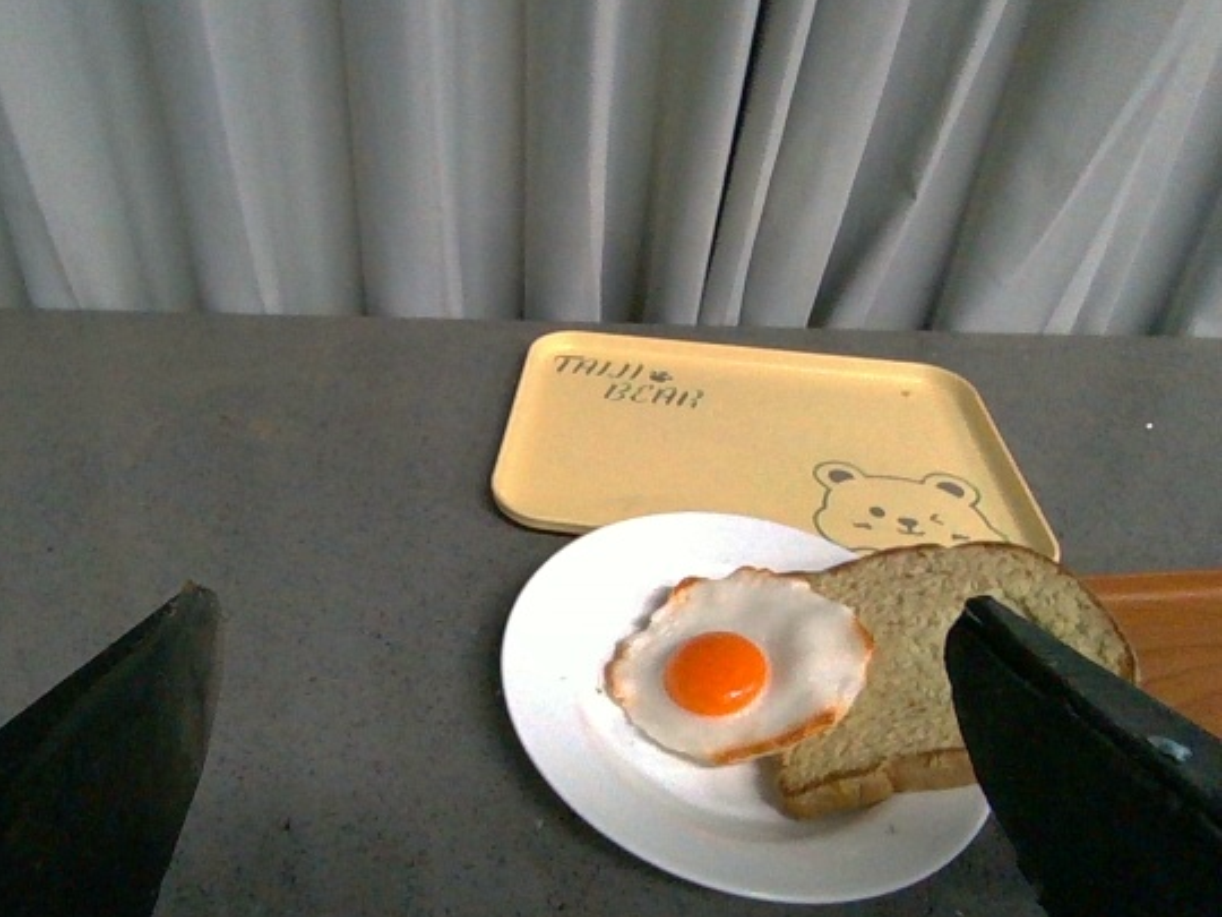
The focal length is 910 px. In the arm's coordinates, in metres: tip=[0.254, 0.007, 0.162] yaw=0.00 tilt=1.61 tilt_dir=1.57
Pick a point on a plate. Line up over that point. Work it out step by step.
Plate: pixel (566, 723)
Where the gripper would land: below the image
Gap right in the image: about 0.027 m
Gap up in the image: about 0.192 m
Image right, in the arm's axes = (cos(yaw), sin(yaw)) = (cos(0.00), sin(0.00)) = (1.000, 0.000)
Image up, in the arm's axes = (-sin(yaw), cos(yaw)) = (0.000, 1.000)
Move = gap right * image right + gap up * image up = 0.027 * (1.000, 0.000) + 0.192 * (0.000, 1.000) = (0.027, 0.192) m
Goal = tip + move = (0.254, 0.007) + (0.027, 0.192) = (0.281, 0.199) m
Length of the move = sqrt(0.027^2 + 0.192^2) = 0.194 m
Lined up already (within 0.02 m)? 0.194 >= 0.02, so no
